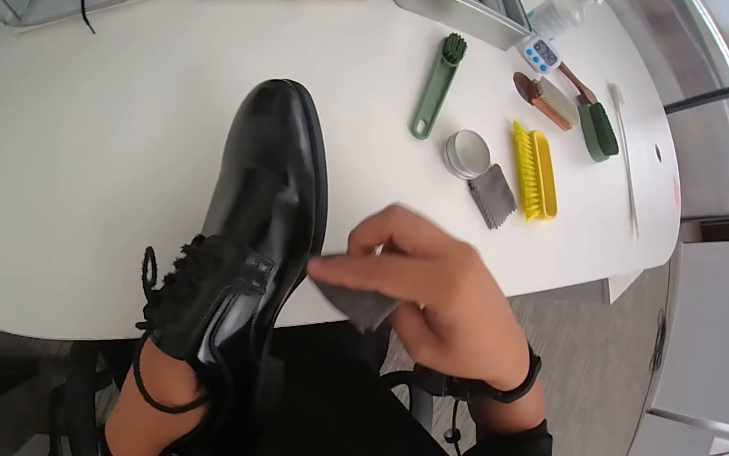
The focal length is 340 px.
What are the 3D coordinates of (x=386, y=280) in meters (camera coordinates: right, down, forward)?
(0.012, 0.028, 0.182)

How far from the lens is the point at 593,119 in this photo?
20.50 inches

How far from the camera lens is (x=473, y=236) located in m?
0.397

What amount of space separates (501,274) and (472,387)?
0.200 metres

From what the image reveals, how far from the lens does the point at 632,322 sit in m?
1.801

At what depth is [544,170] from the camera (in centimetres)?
44.4

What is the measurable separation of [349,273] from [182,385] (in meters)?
0.129

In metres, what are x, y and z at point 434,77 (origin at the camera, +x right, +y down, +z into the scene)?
(0.095, -0.194, 0.399)

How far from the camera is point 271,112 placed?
0.692 ft

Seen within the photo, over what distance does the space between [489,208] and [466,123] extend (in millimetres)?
111

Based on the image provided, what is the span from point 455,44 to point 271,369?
0.447 metres

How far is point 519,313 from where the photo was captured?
1.315 meters

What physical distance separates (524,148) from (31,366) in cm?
134.6

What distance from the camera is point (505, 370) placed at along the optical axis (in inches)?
7.99

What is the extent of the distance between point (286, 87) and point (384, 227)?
0.116 meters

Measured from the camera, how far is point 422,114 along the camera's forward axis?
0.386 m

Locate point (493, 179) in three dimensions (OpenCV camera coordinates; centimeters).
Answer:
(16.5, -6.5, 41.0)

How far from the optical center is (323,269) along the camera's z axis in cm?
19.9
